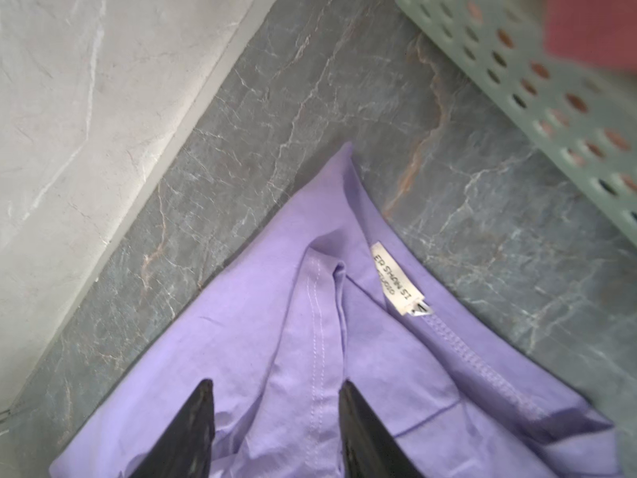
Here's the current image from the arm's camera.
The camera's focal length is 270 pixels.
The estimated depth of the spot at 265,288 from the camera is 0.20 m.
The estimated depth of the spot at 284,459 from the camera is 0.19 m.
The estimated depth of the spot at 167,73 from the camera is 0.21 m.
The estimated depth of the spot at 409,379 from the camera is 0.17 m.
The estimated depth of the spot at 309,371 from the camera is 0.19 m.
